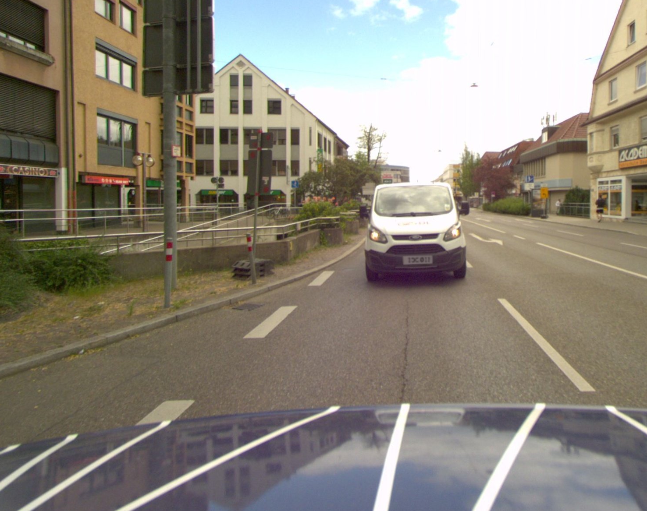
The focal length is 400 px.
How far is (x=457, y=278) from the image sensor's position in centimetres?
760

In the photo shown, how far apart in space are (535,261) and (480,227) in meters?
12.7

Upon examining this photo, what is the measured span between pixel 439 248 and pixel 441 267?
341 mm

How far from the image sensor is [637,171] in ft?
65.3

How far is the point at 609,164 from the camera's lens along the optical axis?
75.2 ft

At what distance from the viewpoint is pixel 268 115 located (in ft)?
142

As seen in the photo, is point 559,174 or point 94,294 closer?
point 94,294

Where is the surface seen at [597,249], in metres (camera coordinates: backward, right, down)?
(-10.99, 8.52, -0.10)

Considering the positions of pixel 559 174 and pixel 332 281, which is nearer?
pixel 332 281

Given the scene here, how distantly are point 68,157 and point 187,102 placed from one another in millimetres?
15989

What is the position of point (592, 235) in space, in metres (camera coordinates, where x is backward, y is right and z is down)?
(-16.08, 12.29, -0.80)

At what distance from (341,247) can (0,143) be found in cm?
1377

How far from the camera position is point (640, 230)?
17.5 m

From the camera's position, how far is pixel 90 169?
21704 mm

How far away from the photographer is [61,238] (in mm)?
19910

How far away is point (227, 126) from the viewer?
144 ft

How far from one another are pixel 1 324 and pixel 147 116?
22067mm

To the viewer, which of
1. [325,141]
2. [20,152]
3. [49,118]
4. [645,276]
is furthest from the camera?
[325,141]

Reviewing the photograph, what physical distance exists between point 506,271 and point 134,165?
22.6 m

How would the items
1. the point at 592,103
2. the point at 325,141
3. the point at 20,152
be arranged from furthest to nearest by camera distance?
1. the point at 325,141
2. the point at 592,103
3. the point at 20,152

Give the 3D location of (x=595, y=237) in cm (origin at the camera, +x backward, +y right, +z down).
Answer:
(-1475, 1138, -62)

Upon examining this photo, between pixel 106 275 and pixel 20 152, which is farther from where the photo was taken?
pixel 20 152

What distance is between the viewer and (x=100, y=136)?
2541 cm
